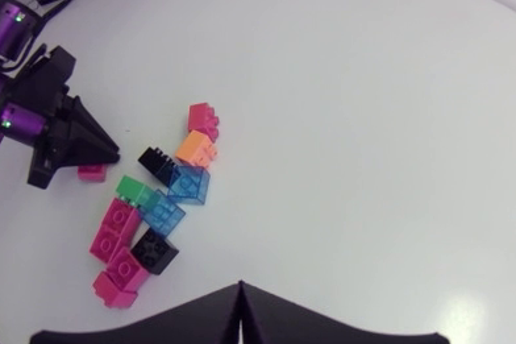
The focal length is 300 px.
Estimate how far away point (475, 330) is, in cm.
19.1
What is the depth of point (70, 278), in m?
0.30
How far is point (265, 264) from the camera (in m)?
0.26
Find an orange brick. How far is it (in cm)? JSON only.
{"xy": [196, 152], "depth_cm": 27.0}
